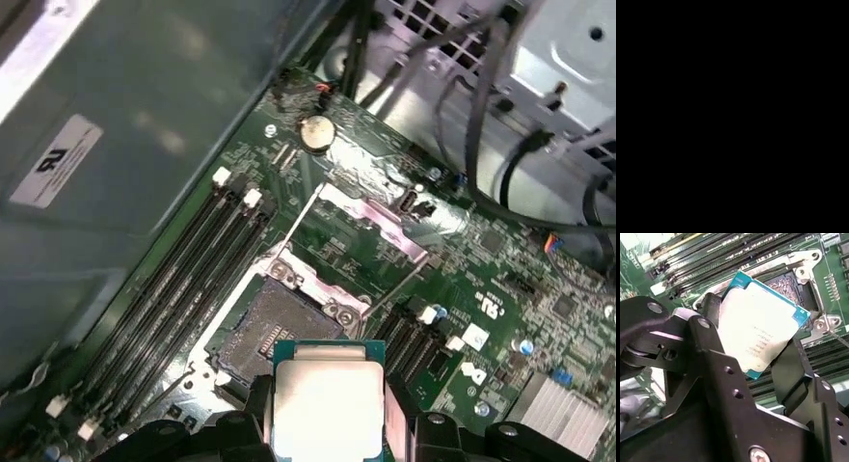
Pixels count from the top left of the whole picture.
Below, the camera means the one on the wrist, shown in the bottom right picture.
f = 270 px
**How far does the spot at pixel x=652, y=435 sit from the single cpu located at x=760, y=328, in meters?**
0.098m.

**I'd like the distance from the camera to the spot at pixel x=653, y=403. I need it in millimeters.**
292mm.

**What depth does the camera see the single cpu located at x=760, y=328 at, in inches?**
6.0in.

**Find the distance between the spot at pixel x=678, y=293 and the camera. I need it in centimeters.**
20.4cm.

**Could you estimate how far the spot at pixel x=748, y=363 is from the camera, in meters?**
0.163m.

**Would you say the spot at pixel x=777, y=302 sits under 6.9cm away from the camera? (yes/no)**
No.

